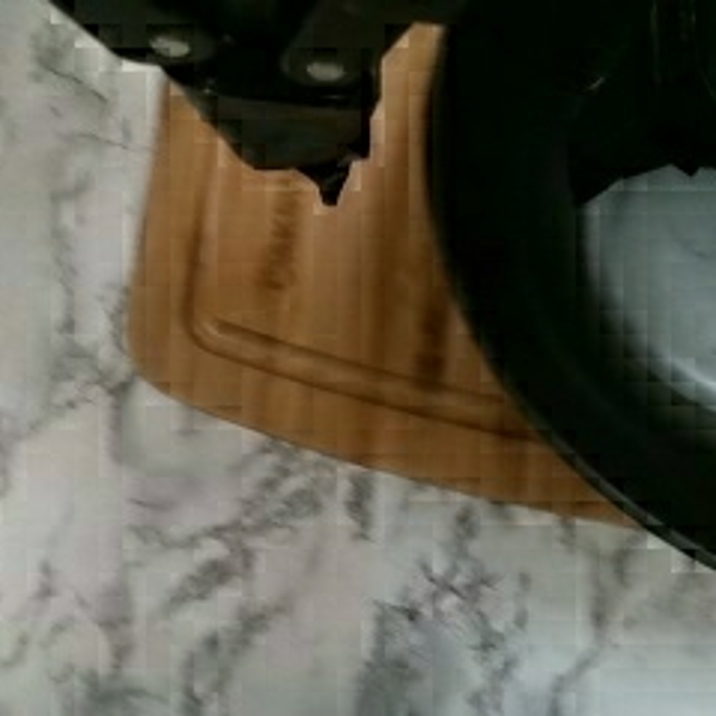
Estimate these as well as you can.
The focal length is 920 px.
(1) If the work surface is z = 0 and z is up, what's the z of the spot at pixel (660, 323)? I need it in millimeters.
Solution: Around 17 mm
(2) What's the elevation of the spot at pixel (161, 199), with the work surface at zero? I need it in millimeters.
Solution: Around 21 mm
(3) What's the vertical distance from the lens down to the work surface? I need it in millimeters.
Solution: Around 251 mm
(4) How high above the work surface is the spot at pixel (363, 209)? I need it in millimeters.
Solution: Around 19 mm
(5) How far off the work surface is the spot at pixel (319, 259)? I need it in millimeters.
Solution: Around 19 mm
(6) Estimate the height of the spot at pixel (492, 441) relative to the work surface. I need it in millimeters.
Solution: Around 18 mm
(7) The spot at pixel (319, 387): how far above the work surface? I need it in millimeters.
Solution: Around 19 mm
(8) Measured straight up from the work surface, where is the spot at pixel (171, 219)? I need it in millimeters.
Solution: Around 21 mm
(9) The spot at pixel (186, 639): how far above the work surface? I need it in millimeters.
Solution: Around 0 mm
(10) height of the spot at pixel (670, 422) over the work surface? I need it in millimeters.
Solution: Around 18 mm
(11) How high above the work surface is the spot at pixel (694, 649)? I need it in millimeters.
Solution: Around 0 mm
